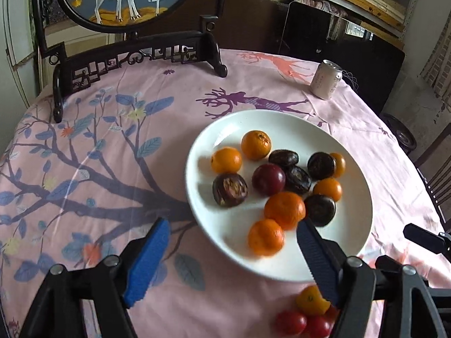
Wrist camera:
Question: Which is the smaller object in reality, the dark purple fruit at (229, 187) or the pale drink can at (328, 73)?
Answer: The dark purple fruit

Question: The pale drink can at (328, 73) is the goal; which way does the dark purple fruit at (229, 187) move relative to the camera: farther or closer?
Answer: Farther

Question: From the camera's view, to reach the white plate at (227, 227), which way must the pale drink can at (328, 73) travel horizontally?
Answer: Left

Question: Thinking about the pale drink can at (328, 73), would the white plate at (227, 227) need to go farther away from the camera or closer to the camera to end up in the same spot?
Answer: Farther

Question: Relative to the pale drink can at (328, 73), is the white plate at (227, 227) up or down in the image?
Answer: Down

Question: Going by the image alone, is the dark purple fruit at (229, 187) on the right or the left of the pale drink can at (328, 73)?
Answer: Left

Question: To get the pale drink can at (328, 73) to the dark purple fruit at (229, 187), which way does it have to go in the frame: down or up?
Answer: Down

